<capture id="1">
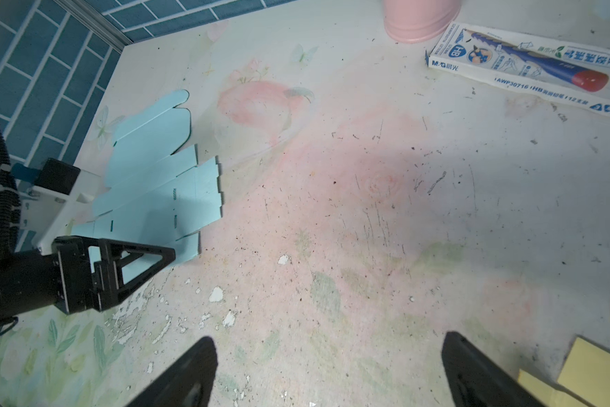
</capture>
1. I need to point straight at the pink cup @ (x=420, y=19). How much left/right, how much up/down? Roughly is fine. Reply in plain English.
To line the gripper up with the pink cup @ (x=420, y=19), it should move 113 millimetres to the right and 152 millimetres up.
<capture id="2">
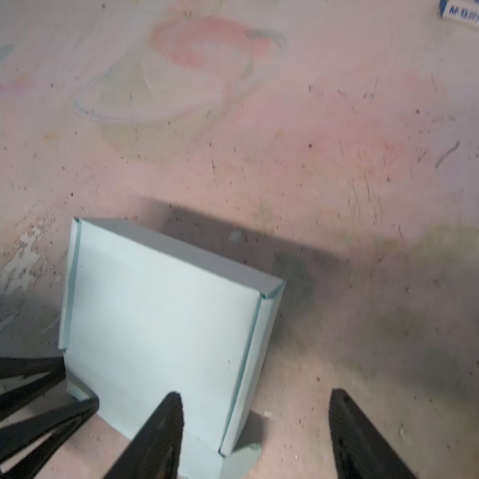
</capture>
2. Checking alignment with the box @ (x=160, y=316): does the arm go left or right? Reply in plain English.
To bring the tool in line with the box @ (x=160, y=316), nudge it left.
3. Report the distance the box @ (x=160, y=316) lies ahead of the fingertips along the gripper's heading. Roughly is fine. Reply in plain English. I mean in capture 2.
Counting only the direction the gripper points, the box @ (x=160, y=316) is ahead of the jaw tips by 82 millimetres.
